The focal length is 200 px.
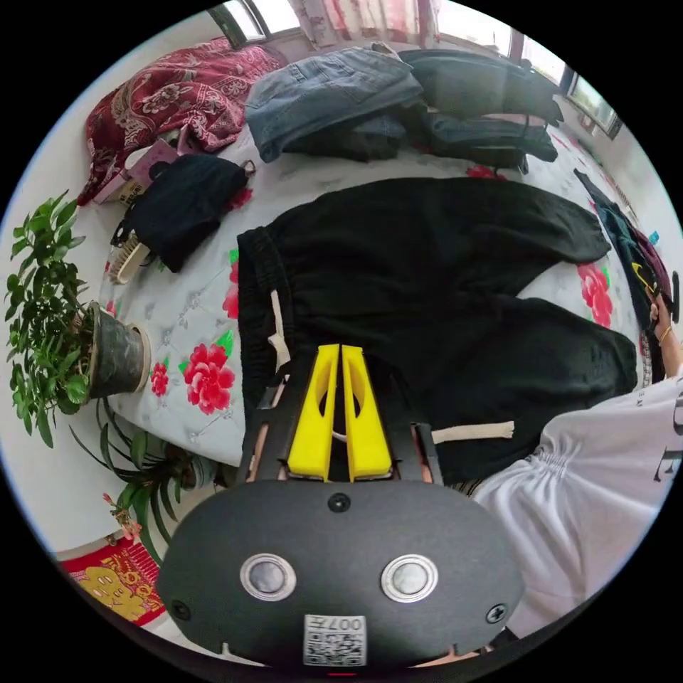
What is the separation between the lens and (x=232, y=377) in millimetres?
321

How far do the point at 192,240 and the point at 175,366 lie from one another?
282mm

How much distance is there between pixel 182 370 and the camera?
341 mm

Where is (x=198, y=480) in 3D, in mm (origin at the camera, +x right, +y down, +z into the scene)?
(-661, 606, 645)

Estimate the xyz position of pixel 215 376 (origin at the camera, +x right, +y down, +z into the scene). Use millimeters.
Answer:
(-237, 53, 327)

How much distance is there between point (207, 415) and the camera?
319 millimetres

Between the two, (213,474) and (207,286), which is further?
(213,474)

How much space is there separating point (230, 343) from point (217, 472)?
0.886 metres

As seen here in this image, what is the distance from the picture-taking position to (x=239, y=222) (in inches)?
14.04

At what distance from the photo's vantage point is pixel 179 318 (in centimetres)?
35.6

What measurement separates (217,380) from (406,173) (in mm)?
570

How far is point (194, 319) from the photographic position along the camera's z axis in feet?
1.141

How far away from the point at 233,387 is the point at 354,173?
1.626 ft

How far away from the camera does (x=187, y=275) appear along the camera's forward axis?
36.4cm

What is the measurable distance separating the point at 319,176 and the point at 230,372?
17.52 inches

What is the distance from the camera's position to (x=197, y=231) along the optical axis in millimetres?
320

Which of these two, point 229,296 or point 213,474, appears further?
point 213,474

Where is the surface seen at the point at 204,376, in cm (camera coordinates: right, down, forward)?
(-26.6, 5.5, 33.1)

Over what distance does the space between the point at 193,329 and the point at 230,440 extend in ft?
0.762

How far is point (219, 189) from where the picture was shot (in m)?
0.307
